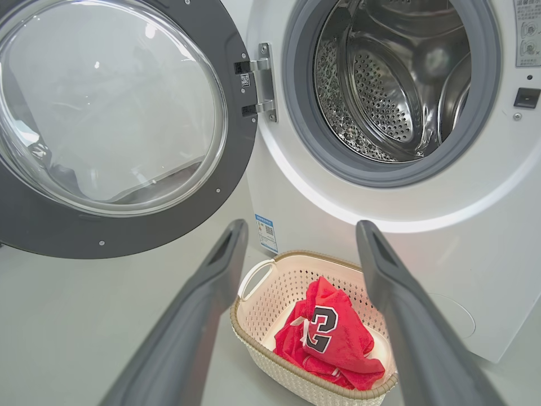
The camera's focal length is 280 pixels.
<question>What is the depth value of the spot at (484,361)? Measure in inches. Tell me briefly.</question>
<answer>About 17.8 in.</answer>
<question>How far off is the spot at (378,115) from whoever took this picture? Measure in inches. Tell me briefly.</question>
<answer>30.8 in, roughly.</answer>
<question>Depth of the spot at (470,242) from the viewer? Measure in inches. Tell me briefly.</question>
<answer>The spot at (470,242) sits about 14.5 in away.</answer>
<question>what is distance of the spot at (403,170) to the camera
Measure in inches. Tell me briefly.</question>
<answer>Looks like 16.0 in.</answer>
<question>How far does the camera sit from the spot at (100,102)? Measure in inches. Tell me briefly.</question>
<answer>Looks like 13.2 in.</answer>
